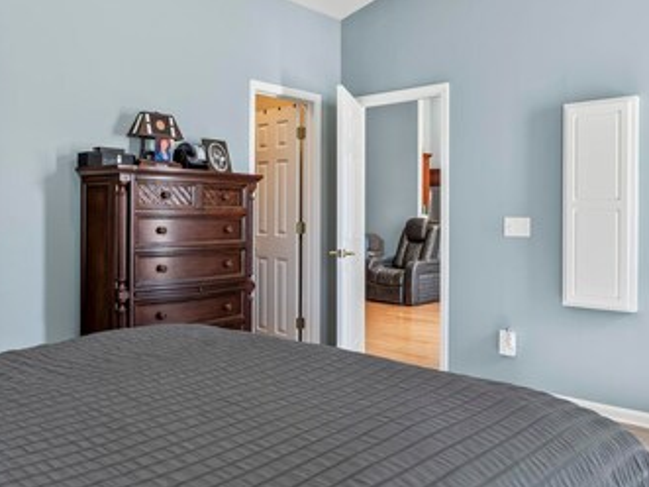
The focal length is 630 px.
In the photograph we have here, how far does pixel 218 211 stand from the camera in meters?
3.51

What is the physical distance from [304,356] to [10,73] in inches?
87.9

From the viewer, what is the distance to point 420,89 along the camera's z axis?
4.34m

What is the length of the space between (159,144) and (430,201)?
5.56 metres

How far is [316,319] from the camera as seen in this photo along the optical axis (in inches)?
189

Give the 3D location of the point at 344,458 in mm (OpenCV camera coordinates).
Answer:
(31, 340, 1004)

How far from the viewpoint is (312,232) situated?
188 inches

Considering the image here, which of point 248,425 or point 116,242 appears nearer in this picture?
point 248,425

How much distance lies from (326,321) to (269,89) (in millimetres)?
1800

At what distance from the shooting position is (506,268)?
4002 mm

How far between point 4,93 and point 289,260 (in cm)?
245

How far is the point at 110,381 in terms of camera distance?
144 centimetres

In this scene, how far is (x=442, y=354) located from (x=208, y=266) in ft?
5.82

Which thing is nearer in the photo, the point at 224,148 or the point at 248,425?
the point at 248,425

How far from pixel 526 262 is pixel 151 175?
7.59 feet

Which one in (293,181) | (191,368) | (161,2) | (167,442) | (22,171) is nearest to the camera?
(167,442)

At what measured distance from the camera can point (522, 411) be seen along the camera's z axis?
129cm

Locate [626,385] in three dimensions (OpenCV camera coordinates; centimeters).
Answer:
(171, 80, 358)

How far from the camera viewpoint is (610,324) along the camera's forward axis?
11.8 ft

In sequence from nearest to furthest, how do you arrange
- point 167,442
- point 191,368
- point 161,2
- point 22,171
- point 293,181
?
point 167,442 < point 191,368 < point 22,171 < point 161,2 < point 293,181

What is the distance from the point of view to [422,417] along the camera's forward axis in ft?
3.99

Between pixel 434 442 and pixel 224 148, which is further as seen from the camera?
pixel 224 148

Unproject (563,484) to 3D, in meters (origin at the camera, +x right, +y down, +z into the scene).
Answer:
(0.41, 0.41, 1.09)
